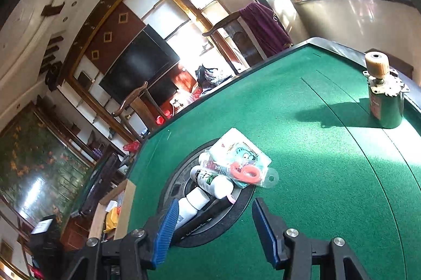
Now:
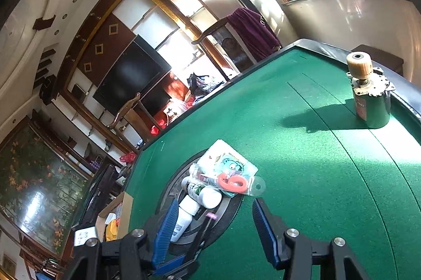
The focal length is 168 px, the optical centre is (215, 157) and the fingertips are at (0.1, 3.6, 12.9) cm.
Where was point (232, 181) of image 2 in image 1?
[245, 170]
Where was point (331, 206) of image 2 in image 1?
[345, 201]
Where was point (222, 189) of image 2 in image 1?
[234, 178]
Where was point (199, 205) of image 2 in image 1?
[208, 197]
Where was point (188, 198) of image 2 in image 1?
[195, 190]
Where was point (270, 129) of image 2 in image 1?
[283, 122]
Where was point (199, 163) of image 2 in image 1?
[211, 151]
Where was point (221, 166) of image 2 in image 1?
[234, 154]
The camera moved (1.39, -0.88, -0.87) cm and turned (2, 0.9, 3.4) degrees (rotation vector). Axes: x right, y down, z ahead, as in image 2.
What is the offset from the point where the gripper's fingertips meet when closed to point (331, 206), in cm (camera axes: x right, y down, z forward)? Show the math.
Match in image 1: (345, 201)
Lens distortion: too large to triangulate
Estimated depth ≈ 14.1 cm
Right of the camera ≈ 12.3 cm
Down from the camera ≈ 5.2 cm
From the fingertips = (right, down, depth) − fingertips = (12.3, 5.2, 14.1) − (0.1, 3.6, 12.9) = (12.2, 1.6, 1.2) cm
Between the fingers? no
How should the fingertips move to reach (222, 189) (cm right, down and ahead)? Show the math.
Match in image 1: (234, 178)
Lens distortion: small
Corrected for the turn = (234, 178) rotated by (-2, -0.9, -3.4) degrees = (233, 183)
Parallax in x = 233 − 222 = 11 px
Pixels from centre = 233 − 215 = 18 px
Depth = (focal length × move right − pixels from centre × move ahead) ÷ parallax = (168 × 1.39 − 18 × (-0.87)) ÷ 11 = (233.52 − (-15.66)) ÷ 11 = 249.18 ÷ 11 = 22.7 cm
Right of the camera = (x − centre x) × depth ÷ focal length = (222 − 215) × 22.7 ÷ 168 = 0.9 cm
Down from the camera = (y − centre y) × depth ÷ focal length = (189 − 157) × 22.7 ÷ 168 = 4.3 cm
From the fingertips = (right, down, depth) − fingertips = (0.9, 4.3, 22.7) − (0.1, 3.6, 12.9) = (0.8, 0.7, 9.8) cm
Between the fingers? no
